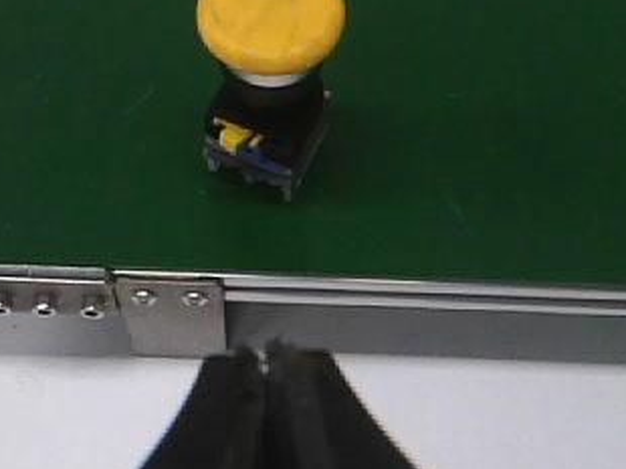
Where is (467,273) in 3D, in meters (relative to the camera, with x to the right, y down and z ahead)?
(0.047, 0.012, 0.303)

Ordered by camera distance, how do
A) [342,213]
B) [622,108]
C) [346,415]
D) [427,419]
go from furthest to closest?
[427,419] > [622,108] > [342,213] > [346,415]

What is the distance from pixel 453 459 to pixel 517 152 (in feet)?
0.358

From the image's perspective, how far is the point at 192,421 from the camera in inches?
3.93

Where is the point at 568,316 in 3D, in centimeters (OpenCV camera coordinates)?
(9.4, 3.0, 37.5)

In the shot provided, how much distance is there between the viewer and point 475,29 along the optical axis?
0.342 metres

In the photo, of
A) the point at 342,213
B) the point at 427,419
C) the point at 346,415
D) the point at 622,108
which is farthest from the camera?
the point at 427,419

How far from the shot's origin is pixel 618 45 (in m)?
0.342

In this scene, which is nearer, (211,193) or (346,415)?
(346,415)

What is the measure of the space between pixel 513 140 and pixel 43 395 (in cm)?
18.5

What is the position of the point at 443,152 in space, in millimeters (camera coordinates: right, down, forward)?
(42, -26, 321)

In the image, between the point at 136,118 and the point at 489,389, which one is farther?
the point at 489,389

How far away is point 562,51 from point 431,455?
14.6 cm

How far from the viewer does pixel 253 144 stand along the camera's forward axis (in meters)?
0.287

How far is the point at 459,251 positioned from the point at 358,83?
6.8cm

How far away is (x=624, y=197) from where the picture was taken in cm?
31.7

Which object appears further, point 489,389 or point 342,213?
point 489,389

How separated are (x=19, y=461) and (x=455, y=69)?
0.656 feet

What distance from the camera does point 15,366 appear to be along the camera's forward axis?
35.4 cm

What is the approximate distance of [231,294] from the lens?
31.1 centimetres

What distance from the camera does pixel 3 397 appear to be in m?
0.349

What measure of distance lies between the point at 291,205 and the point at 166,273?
0.146 ft

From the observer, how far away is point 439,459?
1.147 feet
